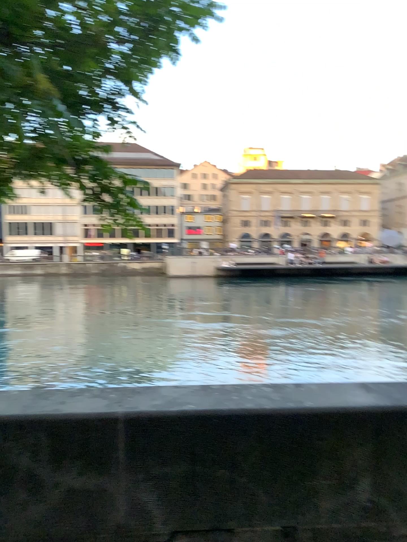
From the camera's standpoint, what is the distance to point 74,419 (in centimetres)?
218

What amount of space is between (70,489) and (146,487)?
37cm

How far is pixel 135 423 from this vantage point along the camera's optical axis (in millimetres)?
2199

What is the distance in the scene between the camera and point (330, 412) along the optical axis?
2258 mm

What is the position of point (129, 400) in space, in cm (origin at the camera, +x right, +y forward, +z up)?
(-38, 231, -70)

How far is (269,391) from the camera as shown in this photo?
2.33m

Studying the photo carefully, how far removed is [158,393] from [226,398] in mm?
354

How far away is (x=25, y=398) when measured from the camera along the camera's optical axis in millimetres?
2289

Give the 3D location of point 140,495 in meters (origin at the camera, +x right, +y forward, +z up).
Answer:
(-0.31, 2.21, -1.14)

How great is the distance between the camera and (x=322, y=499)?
7.41ft

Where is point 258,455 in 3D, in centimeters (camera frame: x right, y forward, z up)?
(28, 223, -95)

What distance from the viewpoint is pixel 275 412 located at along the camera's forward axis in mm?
2244

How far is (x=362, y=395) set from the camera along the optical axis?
228cm

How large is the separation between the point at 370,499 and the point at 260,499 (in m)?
0.57

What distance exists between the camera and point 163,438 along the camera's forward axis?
2211mm
